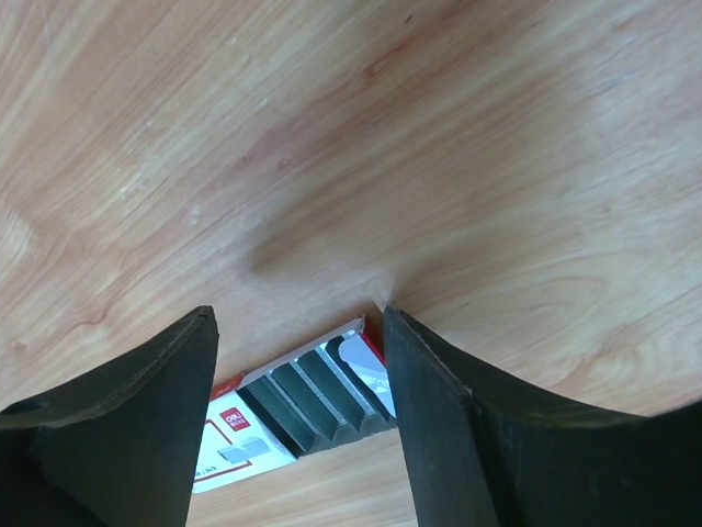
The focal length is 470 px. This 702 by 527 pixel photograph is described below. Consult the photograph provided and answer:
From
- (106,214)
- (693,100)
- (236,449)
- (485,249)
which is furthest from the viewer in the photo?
(236,449)

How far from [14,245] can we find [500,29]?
0.190 m

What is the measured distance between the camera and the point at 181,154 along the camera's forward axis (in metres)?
0.142

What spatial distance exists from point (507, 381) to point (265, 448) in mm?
123

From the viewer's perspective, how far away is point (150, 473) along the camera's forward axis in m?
0.082

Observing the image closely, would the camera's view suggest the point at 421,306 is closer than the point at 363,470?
Yes

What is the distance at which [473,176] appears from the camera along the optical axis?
125mm

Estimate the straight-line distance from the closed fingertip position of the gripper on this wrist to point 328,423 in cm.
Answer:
5.1

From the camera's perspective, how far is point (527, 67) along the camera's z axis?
11.1 centimetres

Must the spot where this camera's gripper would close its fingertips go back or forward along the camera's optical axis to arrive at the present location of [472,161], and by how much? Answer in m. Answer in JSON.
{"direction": "back", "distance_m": 0.024}

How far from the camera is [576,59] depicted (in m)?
0.108

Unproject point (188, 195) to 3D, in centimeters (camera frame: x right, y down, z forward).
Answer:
(-5.3, -2.2, 14.8)

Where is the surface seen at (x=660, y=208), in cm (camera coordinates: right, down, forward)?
(7.4, -1.3, 11.9)

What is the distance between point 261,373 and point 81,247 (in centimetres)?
8.4

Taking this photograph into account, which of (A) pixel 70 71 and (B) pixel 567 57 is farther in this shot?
(A) pixel 70 71

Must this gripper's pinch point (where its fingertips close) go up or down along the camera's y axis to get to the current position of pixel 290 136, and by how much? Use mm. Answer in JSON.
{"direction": "up", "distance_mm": 53}

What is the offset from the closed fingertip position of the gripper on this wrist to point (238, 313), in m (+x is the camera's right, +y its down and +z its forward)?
(-0.020, 0.001, 0.018)

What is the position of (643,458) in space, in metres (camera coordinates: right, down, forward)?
(0.026, 0.017, 0.044)

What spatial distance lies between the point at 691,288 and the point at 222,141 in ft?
0.431

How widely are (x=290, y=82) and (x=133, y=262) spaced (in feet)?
0.300

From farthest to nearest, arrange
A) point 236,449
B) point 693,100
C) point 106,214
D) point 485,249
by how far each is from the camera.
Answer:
point 236,449, point 106,214, point 485,249, point 693,100

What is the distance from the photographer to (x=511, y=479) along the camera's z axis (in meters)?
0.063

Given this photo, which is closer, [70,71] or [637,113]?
[637,113]

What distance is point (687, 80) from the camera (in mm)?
106

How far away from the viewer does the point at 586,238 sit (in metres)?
0.126

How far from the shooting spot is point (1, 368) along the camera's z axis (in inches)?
8.76

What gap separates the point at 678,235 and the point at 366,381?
0.095m
